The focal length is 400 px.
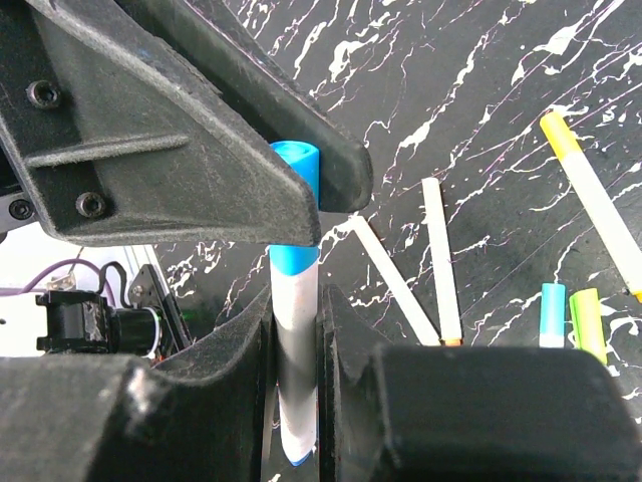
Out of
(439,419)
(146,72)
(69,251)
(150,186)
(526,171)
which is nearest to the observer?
(439,419)

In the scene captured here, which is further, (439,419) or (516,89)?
(516,89)

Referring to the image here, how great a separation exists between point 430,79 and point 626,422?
32.0cm

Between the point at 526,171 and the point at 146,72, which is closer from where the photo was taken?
the point at 146,72

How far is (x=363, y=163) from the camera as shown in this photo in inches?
3.48

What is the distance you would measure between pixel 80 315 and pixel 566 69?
48.6cm

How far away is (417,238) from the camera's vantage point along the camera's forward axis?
30.2 centimetres

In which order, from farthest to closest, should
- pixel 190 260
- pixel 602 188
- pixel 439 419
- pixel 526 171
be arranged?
1. pixel 190 260
2. pixel 526 171
3. pixel 602 188
4. pixel 439 419

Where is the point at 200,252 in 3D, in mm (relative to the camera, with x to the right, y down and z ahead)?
(-150, 10, 487)

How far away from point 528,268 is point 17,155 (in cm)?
26.0

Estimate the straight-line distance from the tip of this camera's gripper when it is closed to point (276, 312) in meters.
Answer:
0.041

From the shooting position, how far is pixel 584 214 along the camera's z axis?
23.4 cm

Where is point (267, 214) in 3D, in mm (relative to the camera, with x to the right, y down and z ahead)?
(-11, -6, 82)

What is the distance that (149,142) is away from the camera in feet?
0.296

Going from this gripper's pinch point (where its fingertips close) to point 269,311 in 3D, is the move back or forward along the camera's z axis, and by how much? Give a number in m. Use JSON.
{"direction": "back", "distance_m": 0.034}

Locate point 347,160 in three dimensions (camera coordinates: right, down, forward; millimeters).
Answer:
(6, -19, 88)

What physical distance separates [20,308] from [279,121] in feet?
1.362

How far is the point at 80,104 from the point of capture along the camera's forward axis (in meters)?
0.101

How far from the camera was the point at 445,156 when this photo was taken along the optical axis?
0.295 metres

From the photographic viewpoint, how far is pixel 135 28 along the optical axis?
0.277ft

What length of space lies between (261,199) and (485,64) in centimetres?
27.1

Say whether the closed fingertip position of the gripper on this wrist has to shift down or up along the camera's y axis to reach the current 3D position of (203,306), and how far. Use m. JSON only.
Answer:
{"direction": "down", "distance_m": 0.057}

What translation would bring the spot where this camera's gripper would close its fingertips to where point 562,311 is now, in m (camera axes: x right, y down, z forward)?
(0.150, 0.023, 0.081)

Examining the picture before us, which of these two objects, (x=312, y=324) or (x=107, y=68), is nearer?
(x=107, y=68)

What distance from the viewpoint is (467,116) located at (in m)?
0.288

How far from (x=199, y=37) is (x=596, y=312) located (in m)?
0.237

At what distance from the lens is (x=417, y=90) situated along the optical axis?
0.317m
